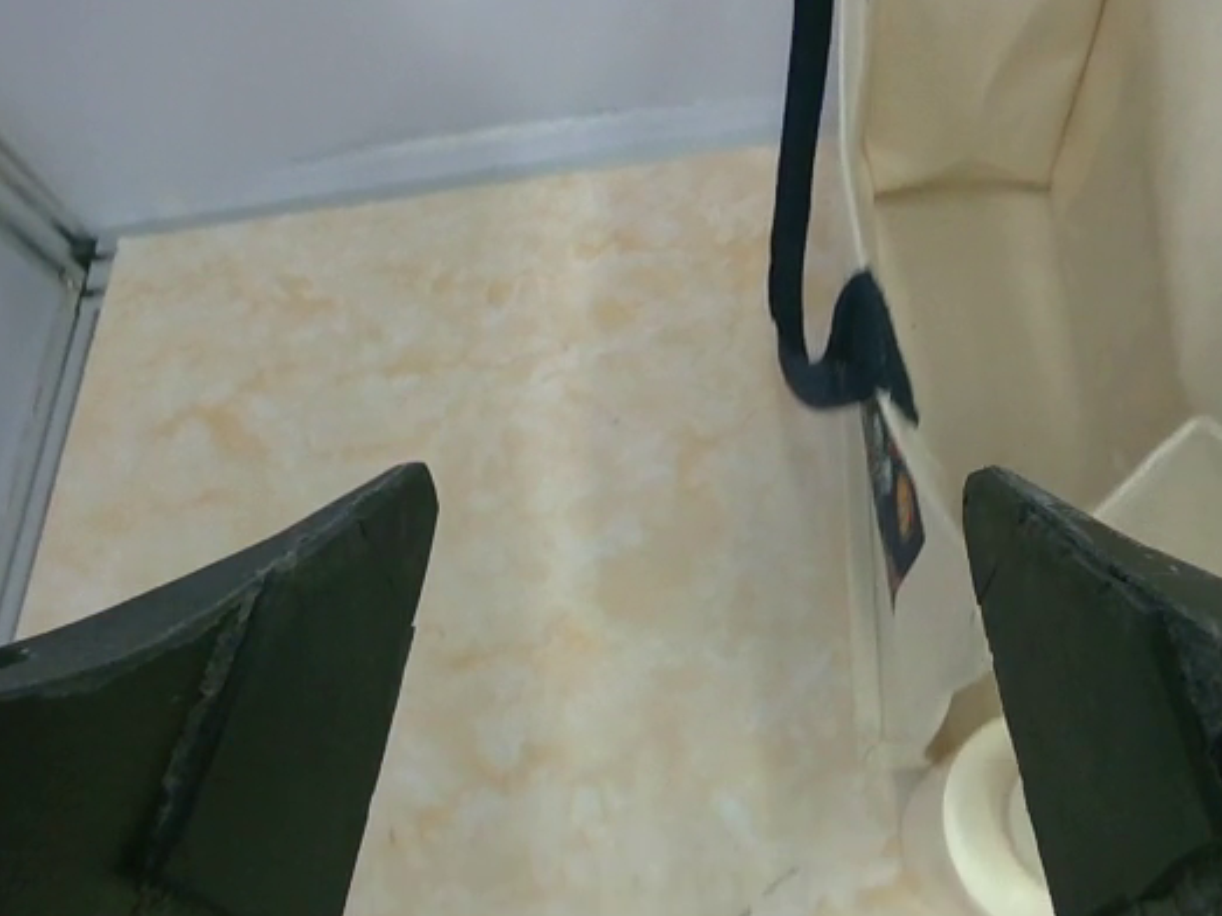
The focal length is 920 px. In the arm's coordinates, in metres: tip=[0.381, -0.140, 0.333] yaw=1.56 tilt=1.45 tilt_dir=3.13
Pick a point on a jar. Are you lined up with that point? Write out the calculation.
Jar: at (975, 828)
Where the gripper would land if it went straight down: (762, 795)
Offset right in the image ≈ 0.068 m
Offset up in the image ≈ -0.029 m
Image right, in the arm's axes = (cos(yaw), sin(yaw)) = (cos(1.56), sin(1.56)) = (0.011, 1.000)
Image up, in the arm's axes = (-sin(yaw), cos(yaw)) = (-1.000, 0.011)
Move = offset right · image right + offset up · image up = 0.068 · (0.011, 1.000) + (-0.029) · (-1.000, 0.011) = (0.030, 0.068) m
Goal = tip + move = (0.381, -0.140) + (0.030, 0.068) = (0.411, -0.072) m
Length of the move = √(0.030² + 0.068²) = 0.074 m
Lined up (within 0.02 m)? 0.074 ≥ 0.02, so no
